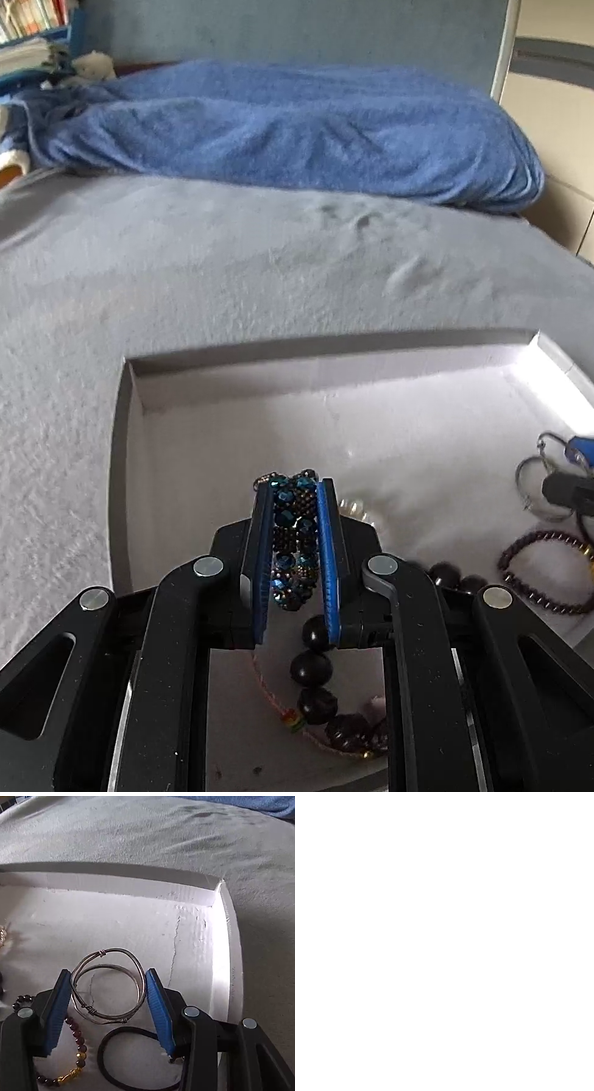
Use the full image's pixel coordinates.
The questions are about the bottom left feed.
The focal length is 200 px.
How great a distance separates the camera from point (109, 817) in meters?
0.37

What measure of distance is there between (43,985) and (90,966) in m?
0.04

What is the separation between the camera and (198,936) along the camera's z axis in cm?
16.7

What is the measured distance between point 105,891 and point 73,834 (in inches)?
8.38

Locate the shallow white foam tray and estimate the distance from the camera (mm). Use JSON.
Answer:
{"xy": [109, 882], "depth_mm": 189}

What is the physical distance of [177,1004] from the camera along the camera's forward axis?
0.09 m

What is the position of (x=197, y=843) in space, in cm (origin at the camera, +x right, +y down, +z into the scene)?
(8.9, -16.0, 29.2)

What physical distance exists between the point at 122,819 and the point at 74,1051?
0.41m

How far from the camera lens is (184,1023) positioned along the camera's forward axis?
7.9cm

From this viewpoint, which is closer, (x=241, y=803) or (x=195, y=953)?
(x=195, y=953)

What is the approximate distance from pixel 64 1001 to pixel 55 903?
134 millimetres

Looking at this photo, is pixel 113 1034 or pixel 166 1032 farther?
pixel 113 1034

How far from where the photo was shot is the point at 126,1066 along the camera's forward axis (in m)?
0.11

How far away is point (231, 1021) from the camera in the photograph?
0.322 ft

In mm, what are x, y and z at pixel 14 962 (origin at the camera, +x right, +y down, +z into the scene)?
(-116, 20, 147)

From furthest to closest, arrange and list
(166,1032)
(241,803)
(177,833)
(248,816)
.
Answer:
(241,803)
(248,816)
(177,833)
(166,1032)

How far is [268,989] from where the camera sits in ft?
0.47

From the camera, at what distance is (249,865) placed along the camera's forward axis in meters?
0.26
